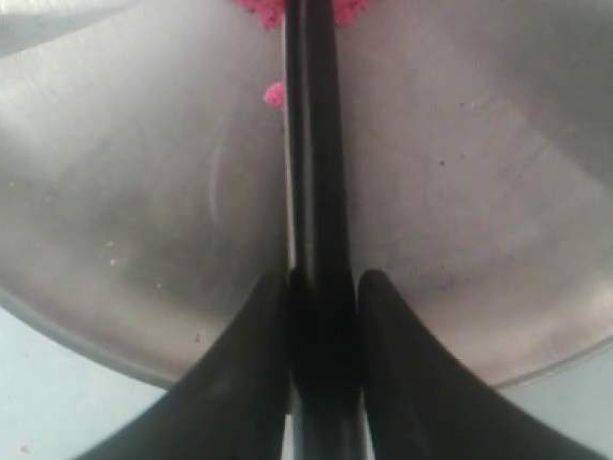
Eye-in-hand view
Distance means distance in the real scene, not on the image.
[INFO] Euclidean the spot at pixel column 94, row 138–the spot at pixel column 72, row 206: 0.7 inches
[INFO] the spot at pixel column 94, row 138 observed depth: 5.1 inches
[INFO] the spot at pixel column 440, row 308 camera range: 5.5 inches
[INFO] the spot at pixel column 562, row 135 distance to camera: 5.2 inches
[INFO] measured depth of the spot at pixel column 72, row 206: 5.1 inches
[INFO] the spot at pixel column 445, row 383 depth (from camera): 3.1 inches
[INFO] measured distance the spot at pixel column 490, row 332 to the spot at pixel column 445, row 383: 2.7 inches
